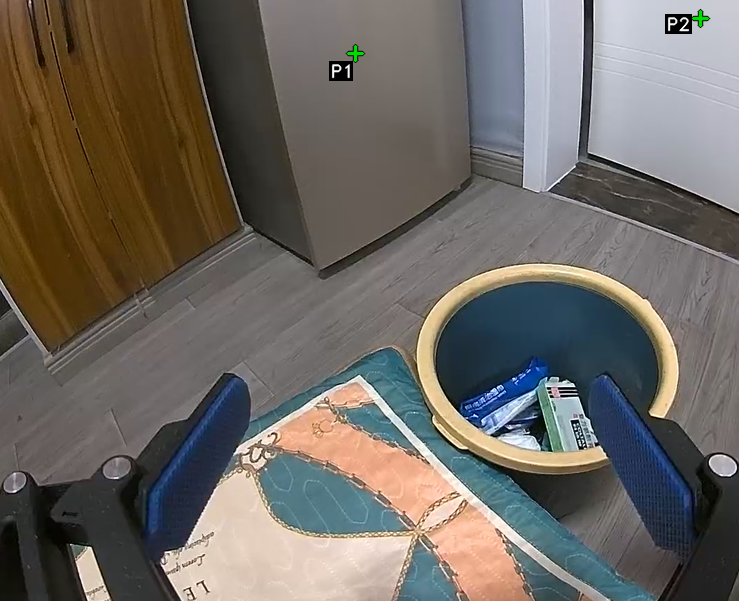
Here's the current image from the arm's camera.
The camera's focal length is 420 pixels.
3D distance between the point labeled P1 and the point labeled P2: 0.97 meters
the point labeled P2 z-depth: 0.69 meters
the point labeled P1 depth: 0.73 meters
